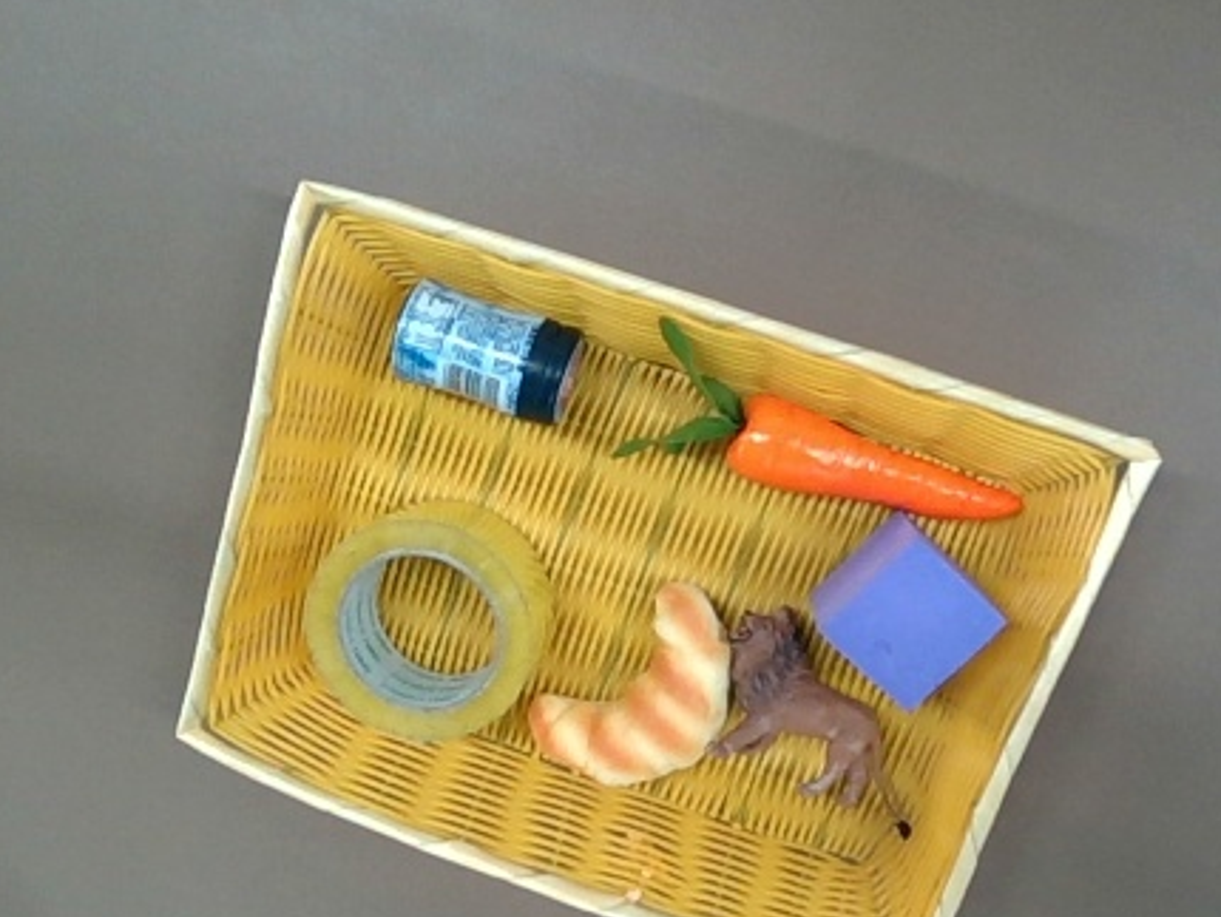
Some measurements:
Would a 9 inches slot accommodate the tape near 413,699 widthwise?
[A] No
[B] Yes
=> B
